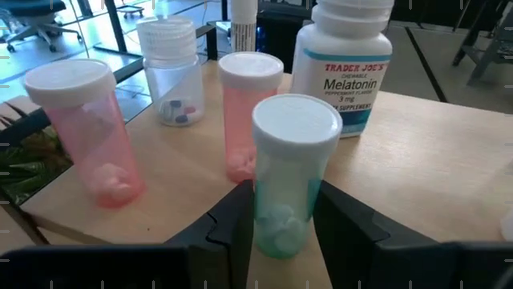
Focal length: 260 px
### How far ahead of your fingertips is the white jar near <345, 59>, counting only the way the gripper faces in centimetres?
4.5

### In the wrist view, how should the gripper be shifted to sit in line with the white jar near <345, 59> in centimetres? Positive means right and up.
3.2, 5.0

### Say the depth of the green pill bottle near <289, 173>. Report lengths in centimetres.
7.8

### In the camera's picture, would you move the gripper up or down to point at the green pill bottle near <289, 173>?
up

